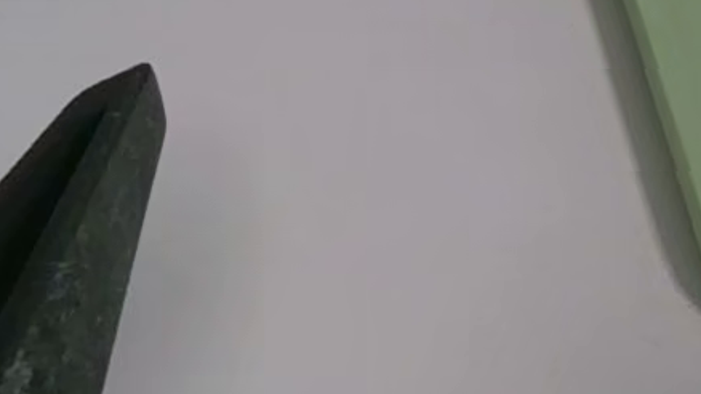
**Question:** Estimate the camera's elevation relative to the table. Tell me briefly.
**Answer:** The camera is at 10.7 inches.

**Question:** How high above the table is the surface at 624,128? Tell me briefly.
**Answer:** Its height is 0.0 inches.

